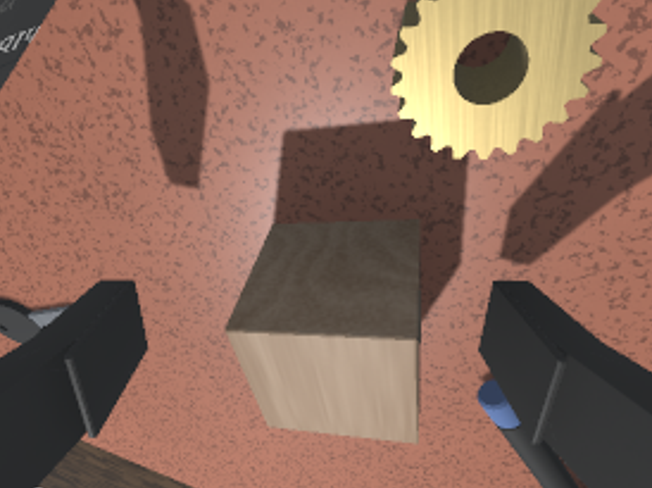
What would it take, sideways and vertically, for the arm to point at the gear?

3.2 centimetres right; 5.2 centimetres up

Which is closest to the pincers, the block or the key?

the block

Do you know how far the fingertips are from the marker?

approximately 11.5 centimetres

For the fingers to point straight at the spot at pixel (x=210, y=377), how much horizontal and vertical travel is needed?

4.2 centimetres left; 6.6 centimetres down

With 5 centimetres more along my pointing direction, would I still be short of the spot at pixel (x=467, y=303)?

nope

